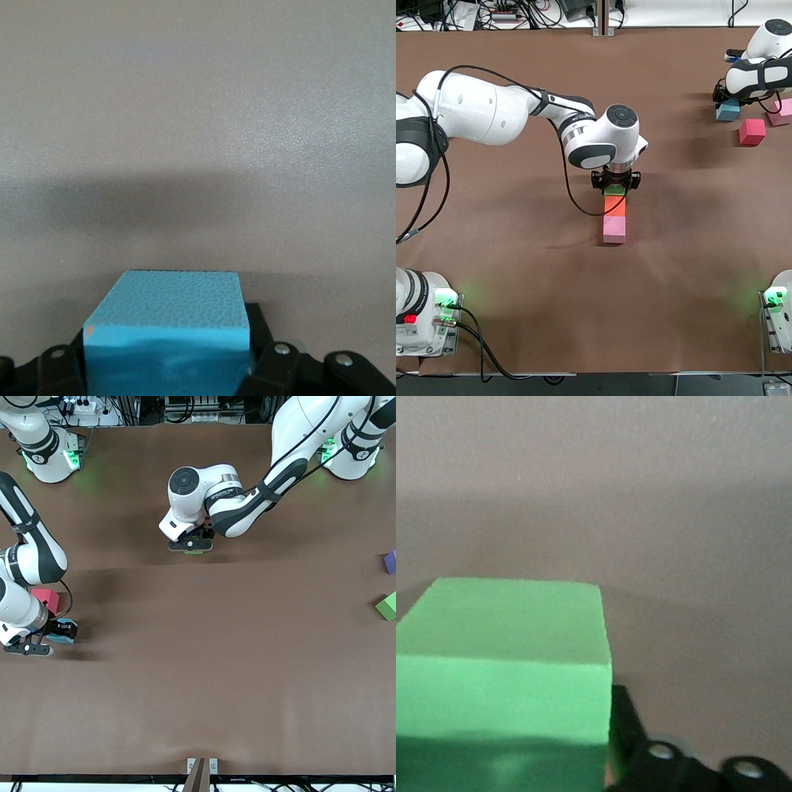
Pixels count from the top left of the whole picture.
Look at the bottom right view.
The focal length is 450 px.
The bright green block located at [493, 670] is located 6.5 cm from the end effector's fingertips.
